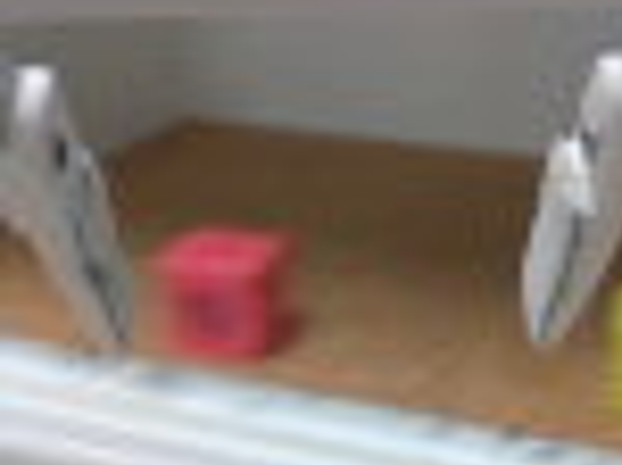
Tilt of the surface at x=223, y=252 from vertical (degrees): 87 deg
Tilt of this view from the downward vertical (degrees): 66 deg
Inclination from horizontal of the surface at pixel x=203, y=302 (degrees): 82 deg
